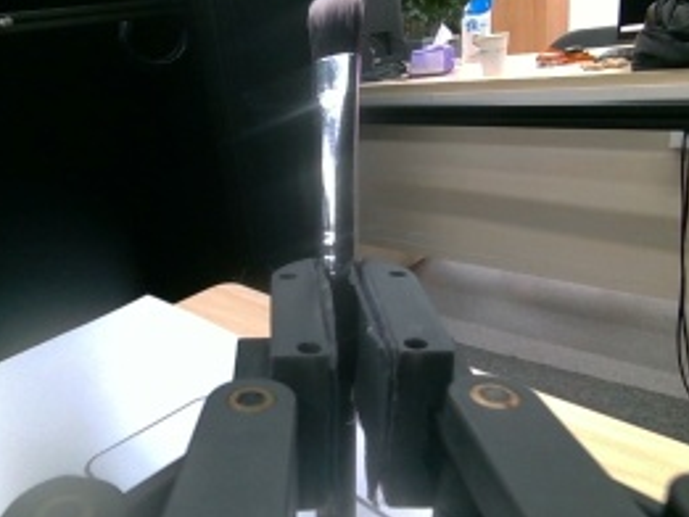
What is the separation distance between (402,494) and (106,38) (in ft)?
4.626

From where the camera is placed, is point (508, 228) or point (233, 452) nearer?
point (233, 452)

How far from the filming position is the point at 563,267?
1.441 meters

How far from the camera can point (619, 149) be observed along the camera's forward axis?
126.7 cm

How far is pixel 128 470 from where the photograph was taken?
0.348 meters

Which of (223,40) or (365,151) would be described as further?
(365,151)

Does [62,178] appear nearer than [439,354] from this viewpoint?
No

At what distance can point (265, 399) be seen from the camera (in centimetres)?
7.0

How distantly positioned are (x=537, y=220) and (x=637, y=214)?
8.63 inches

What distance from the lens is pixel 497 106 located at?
1.015m

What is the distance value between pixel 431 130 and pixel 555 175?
33.8cm

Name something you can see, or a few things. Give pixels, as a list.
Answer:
- bristle tuft (336,19)

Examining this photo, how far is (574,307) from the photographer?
70.98 inches

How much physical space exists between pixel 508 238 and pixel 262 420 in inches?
59.31

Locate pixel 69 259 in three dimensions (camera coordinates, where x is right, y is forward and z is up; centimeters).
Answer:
(-60.7, 121.1, -0.3)

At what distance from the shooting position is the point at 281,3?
128.4 cm

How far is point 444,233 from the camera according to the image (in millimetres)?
1628

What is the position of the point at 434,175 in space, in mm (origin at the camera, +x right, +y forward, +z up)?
(237, 1585, 223)
